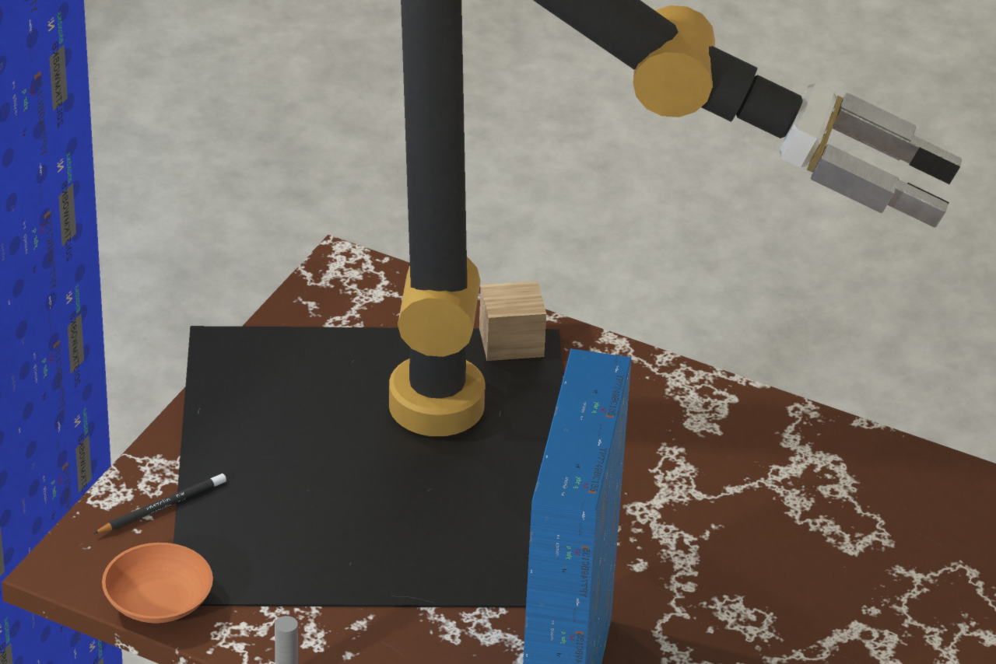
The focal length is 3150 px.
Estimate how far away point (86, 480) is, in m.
3.621
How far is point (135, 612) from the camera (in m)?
2.817
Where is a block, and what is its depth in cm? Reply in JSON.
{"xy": [512, 320], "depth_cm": 308.9}
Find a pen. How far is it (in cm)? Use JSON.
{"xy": [163, 503], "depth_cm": 292.6}
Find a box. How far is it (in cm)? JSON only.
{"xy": [577, 515], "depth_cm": 250.1}
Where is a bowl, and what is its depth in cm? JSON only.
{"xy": [157, 581], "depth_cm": 284.9}
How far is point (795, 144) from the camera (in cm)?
281.4
